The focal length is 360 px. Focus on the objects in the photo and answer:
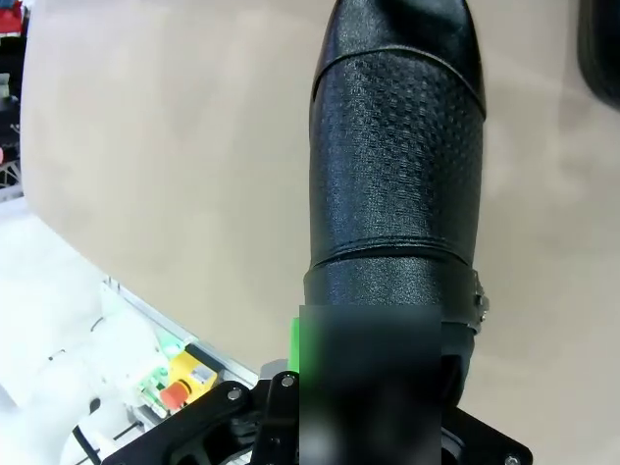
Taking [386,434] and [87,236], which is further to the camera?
[87,236]

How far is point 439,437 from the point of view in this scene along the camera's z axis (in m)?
0.077

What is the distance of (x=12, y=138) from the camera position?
1795mm

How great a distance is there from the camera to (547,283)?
182 mm

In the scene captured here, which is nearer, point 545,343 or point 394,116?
point 394,116

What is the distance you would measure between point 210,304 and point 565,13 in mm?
346

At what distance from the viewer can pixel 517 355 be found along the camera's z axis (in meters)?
0.201

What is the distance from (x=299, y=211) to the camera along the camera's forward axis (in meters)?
0.242

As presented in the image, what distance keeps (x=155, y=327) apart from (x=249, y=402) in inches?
22.08

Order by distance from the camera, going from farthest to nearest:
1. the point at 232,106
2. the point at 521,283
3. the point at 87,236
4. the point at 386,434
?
the point at 87,236, the point at 232,106, the point at 521,283, the point at 386,434

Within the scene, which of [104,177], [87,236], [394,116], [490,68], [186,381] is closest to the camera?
[394,116]

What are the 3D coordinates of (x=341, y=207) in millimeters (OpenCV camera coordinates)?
(11, -8, 118)

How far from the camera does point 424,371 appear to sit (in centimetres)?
9.1

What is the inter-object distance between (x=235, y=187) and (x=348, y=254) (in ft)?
0.545

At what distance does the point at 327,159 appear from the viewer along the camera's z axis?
0.408ft

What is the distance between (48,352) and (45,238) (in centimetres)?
63.0

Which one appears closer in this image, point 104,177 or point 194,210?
point 194,210

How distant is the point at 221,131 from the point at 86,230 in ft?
0.820

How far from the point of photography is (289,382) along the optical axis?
0.336 feet

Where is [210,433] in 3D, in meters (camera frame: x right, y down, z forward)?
(-0.028, 0.056, 0.086)

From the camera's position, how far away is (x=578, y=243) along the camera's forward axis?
167 mm

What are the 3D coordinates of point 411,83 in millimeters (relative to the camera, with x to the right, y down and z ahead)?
(35, -52, 114)

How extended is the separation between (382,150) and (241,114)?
0.513ft
